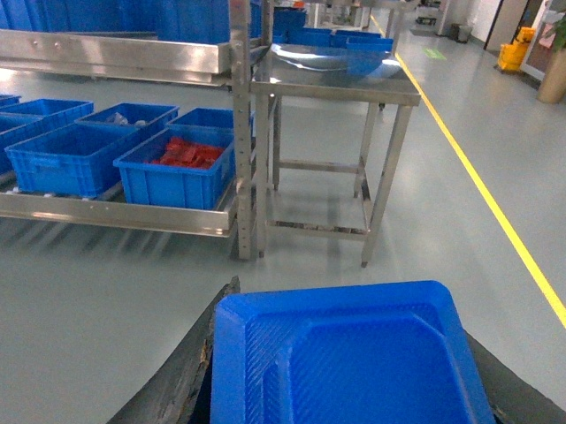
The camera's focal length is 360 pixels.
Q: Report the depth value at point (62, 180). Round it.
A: about 51 inches
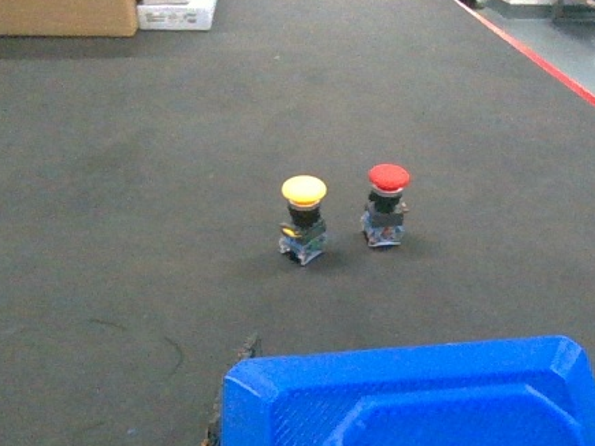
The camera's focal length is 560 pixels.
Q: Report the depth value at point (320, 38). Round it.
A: about 44 inches
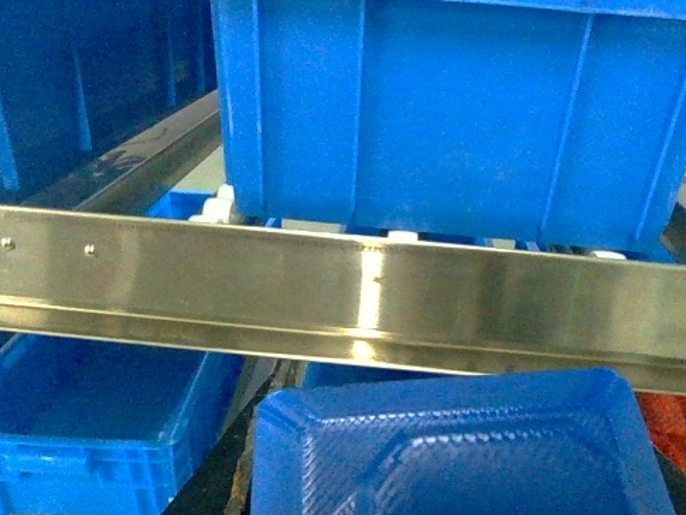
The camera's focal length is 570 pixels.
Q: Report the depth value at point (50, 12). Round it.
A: about 17 inches
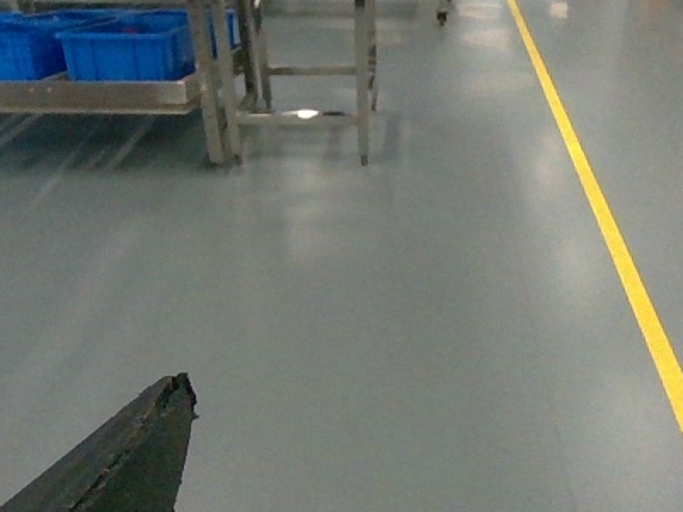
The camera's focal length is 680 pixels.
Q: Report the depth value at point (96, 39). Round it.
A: about 87 inches
